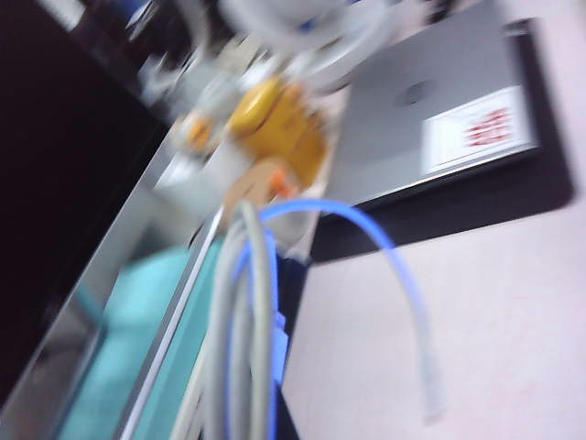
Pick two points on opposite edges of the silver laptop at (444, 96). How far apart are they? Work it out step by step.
True size: about 22.0 cm
Endpoints: (341, 130), (519, 72)
Size in pixels = sqrt((519 - 341)^2 + (130 - 72)^2) = 187 px
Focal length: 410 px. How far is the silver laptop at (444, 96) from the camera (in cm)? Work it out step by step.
Distance = focal length * true size / size in pixels = 410 * 22.0 / 187 = 48.2 cm
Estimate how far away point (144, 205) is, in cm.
65.9
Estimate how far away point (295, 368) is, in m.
0.397
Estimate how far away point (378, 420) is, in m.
0.317
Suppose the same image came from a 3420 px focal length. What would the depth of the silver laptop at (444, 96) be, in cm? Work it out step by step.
Distance = focal length * true size / size in pixels = 3420 * 22.0 / 187 = 402.4 cm
